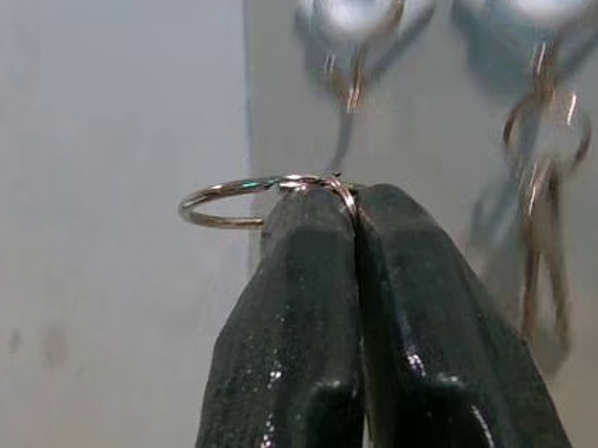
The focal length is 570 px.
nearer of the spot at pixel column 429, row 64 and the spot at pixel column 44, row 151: the spot at pixel column 429, row 64
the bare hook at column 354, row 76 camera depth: 7.8 in
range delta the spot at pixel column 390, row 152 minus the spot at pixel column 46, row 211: -5.2 in
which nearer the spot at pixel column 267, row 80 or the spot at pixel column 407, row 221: the spot at pixel column 407, row 221
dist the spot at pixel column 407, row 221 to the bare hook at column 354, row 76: 5.1 in
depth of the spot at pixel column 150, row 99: 10.4 in
